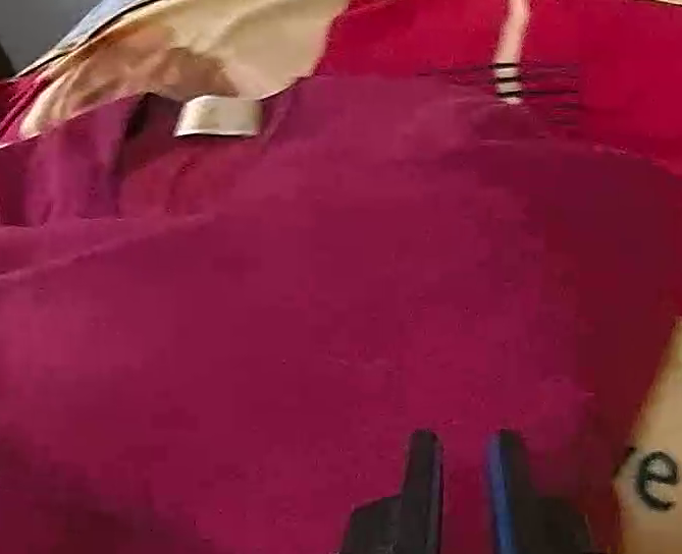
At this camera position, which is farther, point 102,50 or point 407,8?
point 102,50

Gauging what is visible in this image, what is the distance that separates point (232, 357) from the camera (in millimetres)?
208

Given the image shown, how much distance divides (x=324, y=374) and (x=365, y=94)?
0.133 meters

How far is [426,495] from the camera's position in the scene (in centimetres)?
9.6

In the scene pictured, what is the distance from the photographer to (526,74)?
1.081 feet

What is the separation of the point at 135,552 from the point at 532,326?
0.499 ft

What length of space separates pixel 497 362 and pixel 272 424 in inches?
2.82

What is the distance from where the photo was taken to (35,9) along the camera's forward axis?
1.555 metres

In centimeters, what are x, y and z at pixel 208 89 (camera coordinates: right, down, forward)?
(-9.5, -12.9, 41.8)

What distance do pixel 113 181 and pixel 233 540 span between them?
20.2cm

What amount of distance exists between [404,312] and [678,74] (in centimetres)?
21.9

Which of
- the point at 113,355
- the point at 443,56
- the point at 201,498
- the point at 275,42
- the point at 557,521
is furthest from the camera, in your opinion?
the point at 275,42

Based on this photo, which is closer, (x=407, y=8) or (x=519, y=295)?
(x=519, y=295)

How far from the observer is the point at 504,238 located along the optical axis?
0.561 ft

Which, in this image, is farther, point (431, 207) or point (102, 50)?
point (102, 50)

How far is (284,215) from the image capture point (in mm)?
222

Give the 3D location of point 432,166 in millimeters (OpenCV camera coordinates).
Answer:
(28, -34, 192)

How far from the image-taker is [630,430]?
6.27 inches

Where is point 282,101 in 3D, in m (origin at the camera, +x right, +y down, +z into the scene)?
(-0.030, -0.085, 0.298)

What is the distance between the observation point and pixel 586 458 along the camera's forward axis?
14.8cm

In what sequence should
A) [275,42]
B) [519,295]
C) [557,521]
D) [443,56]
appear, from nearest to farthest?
[557,521]
[519,295]
[443,56]
[275,42]

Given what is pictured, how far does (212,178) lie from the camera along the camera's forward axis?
277 millimetres

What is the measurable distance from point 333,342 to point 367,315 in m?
0.013
